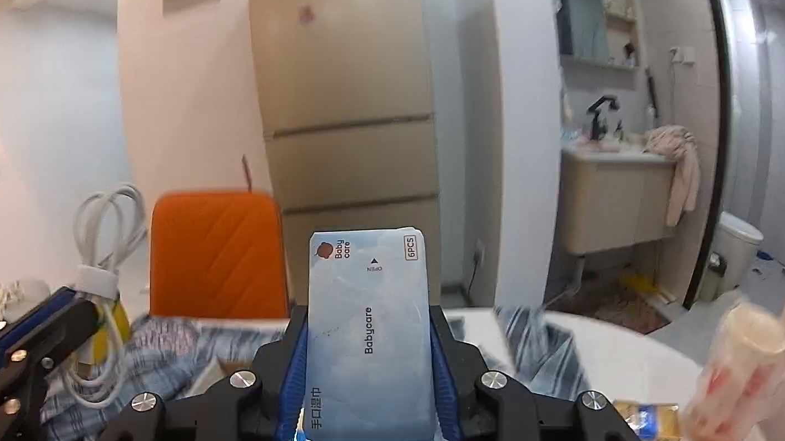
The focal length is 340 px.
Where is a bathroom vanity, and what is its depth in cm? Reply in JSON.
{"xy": [616, 189], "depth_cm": 111.1}
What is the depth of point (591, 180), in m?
1.097
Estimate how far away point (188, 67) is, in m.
1.320
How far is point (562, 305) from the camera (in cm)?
159.2
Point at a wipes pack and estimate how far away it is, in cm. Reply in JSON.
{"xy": [369, 366], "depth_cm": 9.7}
